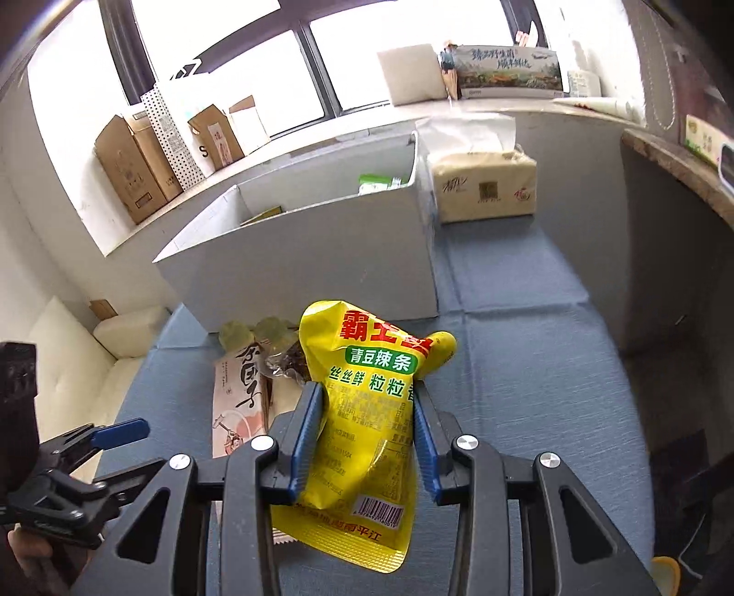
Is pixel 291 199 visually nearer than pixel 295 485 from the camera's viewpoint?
No

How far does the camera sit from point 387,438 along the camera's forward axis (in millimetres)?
96

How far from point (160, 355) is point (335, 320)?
35.1cm

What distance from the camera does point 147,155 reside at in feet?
1.851

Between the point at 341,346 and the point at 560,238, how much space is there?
1.764 ft

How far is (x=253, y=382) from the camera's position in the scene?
21.2 cm

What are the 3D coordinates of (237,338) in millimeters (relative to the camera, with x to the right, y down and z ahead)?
(-125, 21, 264)

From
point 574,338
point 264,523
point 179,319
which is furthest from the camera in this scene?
point 179,319

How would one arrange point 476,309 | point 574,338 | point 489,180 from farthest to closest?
point 489,180 → point 476,309 → point 574,338

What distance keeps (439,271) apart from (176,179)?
89.5 centimetres

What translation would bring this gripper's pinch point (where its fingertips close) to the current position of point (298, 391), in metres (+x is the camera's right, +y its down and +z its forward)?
(-0.048, 0.018, 0.071)

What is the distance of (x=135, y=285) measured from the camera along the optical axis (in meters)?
0.707

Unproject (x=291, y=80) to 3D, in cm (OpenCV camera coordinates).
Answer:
(-25.1, -83.7, 71.1)

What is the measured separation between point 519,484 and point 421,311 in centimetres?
18.3

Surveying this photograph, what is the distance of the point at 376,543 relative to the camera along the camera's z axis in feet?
0.265

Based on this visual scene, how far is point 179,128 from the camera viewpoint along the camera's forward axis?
57.2 centimetres

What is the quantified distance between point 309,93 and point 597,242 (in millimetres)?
982

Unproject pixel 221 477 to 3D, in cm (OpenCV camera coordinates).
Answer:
(-4.1, 4.7, 6.5)

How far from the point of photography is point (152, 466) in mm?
105

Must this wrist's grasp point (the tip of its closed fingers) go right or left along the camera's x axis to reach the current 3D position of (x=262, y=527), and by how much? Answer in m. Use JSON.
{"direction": "left", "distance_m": 0.024}

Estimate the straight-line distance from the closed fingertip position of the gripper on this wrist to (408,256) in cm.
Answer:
11.1

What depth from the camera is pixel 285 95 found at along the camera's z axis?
29.76 inches

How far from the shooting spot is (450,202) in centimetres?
31.5

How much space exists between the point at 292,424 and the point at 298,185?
0.368m

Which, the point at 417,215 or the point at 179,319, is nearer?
the point at 417,215

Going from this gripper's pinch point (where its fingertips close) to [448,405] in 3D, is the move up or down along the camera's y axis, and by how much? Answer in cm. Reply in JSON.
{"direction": "down", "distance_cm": 2.4}

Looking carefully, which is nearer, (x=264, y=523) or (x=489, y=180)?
(x=264, y=523)
